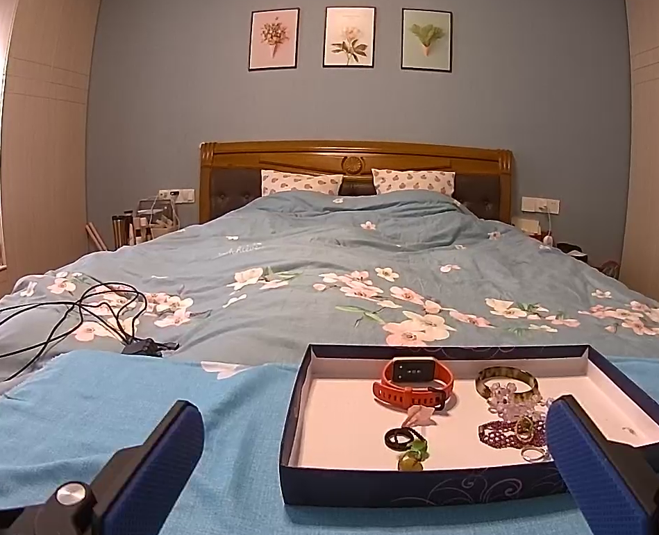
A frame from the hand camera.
Input: the dark blue shallow box at pixel (418,490) or pixel (36,143) nearer to camera
Output: The dark blue shallow box at pixel (418,490)
Input: Pixel (62,4) is how far from the camera?
Output: 1.92 meters
Input: Could you figure out which of pixel (425,293) and pixel (129,51) is farther away?
Output: Pixel (129,51)
Input: Does the gap between the lens and pixel (460,82) exceed 5 meters? Return a boolean.
Output: False
Input: Say the depth of pixel (366,193).
Output: 2.26 meters
